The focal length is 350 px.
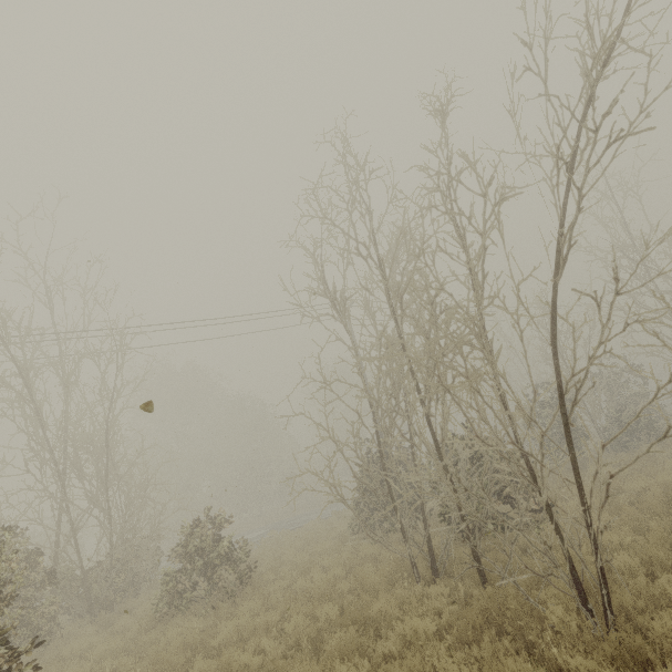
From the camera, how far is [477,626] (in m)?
5.47

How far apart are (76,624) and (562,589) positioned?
1513 centimetres

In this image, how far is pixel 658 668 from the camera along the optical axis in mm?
4077

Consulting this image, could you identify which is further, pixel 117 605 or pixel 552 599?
pixel 117 605

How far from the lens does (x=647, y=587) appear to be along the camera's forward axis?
551 cm

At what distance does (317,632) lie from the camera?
719 cm

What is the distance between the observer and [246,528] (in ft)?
100

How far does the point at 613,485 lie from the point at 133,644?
14927 millimetres

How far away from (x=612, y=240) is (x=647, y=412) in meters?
12.2

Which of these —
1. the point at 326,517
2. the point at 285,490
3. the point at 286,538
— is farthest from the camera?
the point at 285,490

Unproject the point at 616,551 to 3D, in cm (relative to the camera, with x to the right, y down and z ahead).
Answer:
(561, 435, 727)

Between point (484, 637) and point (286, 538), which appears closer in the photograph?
point (484, 637)

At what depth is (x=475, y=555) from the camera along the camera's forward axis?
22.6 feet

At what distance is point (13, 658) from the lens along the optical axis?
14.9 feet

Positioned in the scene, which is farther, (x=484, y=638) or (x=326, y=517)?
(x=326, y=517)

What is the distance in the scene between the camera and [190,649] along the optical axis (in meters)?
8.24

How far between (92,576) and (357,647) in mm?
12560

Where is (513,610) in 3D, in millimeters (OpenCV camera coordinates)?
(2781, 4332, 5685)

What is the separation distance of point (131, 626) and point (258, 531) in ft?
49.7

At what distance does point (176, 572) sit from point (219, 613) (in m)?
1.77

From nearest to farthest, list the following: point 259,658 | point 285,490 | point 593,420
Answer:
point 259,658
point 593,420
point 285,490
